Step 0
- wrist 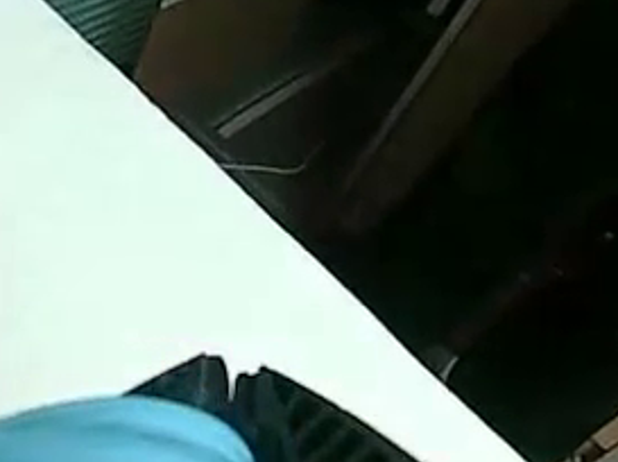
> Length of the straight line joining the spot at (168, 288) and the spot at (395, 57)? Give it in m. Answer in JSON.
{"value_m": 1.356}
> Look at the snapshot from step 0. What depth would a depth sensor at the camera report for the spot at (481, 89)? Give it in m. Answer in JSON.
{"value_m": 1.080}
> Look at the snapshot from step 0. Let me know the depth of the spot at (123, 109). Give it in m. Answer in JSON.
{"value_m": 0.458}
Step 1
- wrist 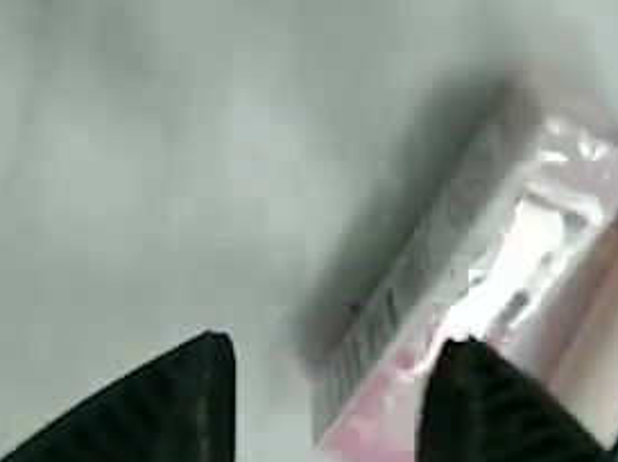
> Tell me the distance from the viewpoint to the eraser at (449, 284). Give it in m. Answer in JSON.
{"value_m": 0.149}
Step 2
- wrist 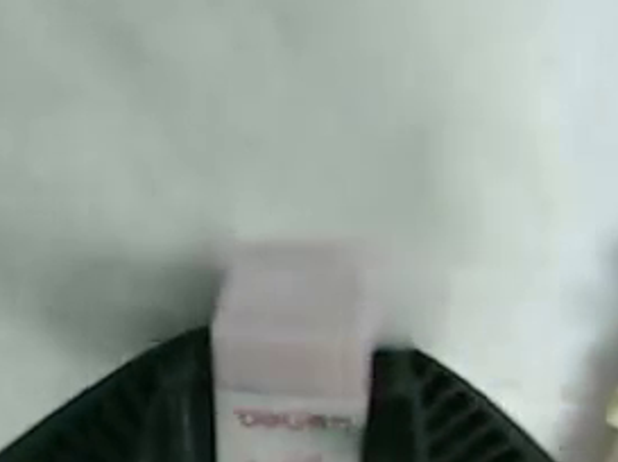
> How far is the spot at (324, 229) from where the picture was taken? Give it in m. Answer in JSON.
{"value_m": 0.148}
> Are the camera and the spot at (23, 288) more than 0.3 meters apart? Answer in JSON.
{"value": false}
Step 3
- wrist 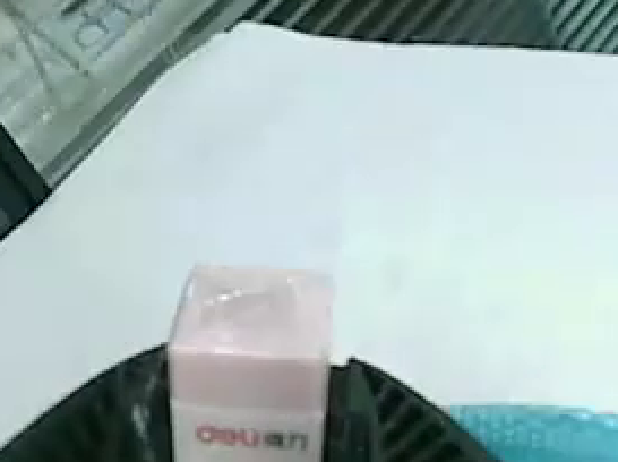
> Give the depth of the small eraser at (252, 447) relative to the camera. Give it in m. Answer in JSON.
{"value_m": 0.131}
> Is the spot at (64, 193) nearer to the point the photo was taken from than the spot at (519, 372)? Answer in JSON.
{"value": false}
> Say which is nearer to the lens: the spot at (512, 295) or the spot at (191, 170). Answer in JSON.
{"value": "spot at (512, 295)"}
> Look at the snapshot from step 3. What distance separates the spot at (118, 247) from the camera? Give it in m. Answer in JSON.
{"value_m": 0.525}
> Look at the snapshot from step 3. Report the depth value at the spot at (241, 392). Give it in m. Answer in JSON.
{"value_m": 0.127}
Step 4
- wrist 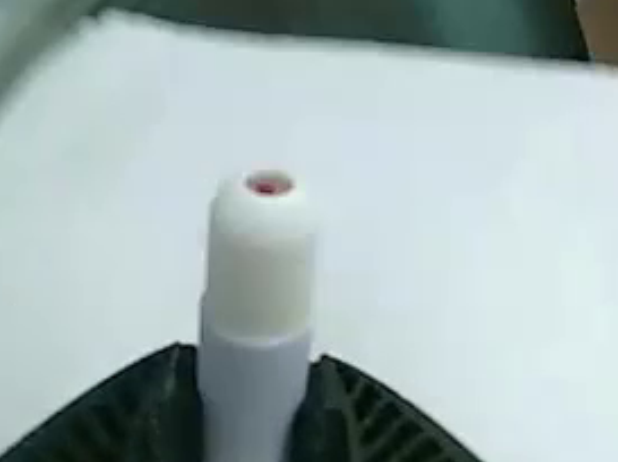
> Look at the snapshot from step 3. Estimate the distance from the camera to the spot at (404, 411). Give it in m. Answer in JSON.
{"value_m": 0.123}
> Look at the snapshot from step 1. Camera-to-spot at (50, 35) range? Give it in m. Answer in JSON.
{"value_m": 0.146}
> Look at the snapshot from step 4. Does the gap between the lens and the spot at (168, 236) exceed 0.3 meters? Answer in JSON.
{"value": true}
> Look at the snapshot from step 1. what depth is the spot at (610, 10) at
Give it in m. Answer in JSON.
{"value_m": 0.143}
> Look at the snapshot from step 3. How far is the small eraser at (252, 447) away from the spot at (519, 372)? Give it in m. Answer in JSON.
{"value_m": 0.258}
